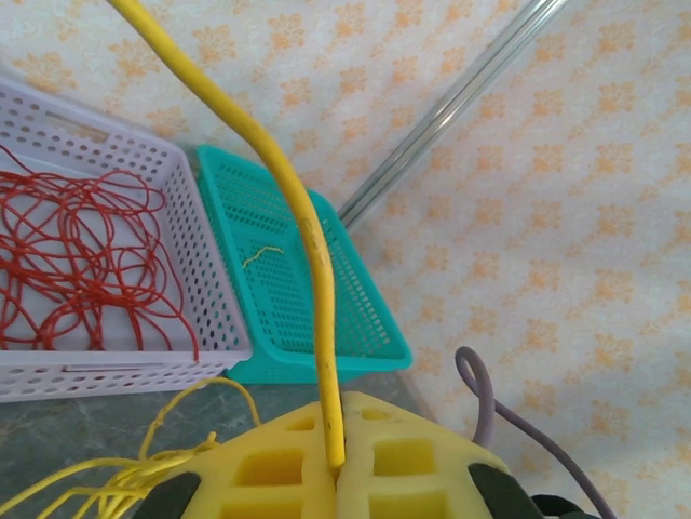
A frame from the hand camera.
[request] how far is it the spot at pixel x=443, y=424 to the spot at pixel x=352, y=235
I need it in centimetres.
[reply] Around 41.2 centimetres.
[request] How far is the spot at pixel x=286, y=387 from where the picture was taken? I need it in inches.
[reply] Looks like 20.8 inches.
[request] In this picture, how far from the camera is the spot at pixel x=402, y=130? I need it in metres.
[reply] Somewhere near 0.798 metres.
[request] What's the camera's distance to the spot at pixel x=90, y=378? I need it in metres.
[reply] Somewhere near 0.334 metres.
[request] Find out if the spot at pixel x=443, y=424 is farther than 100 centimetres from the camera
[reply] No
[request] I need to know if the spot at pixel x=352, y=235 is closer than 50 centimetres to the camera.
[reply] No
